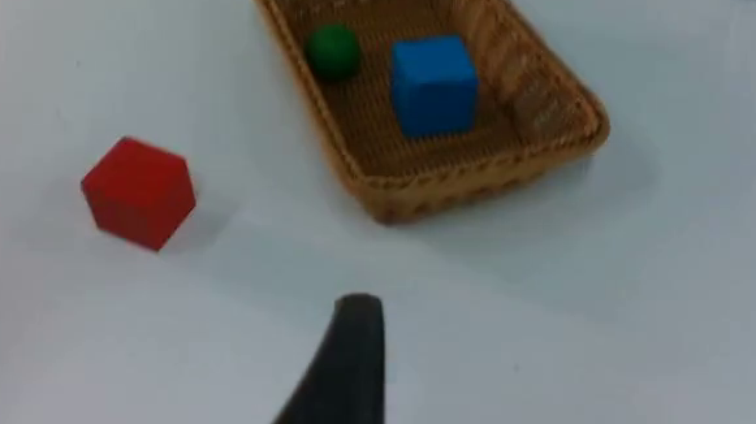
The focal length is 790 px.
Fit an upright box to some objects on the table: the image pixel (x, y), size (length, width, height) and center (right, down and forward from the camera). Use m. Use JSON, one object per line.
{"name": "red cube", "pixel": [139, 193], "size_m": [0.051, 0.046, 0.049], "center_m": [-0.154, -0.008, 0.517]}

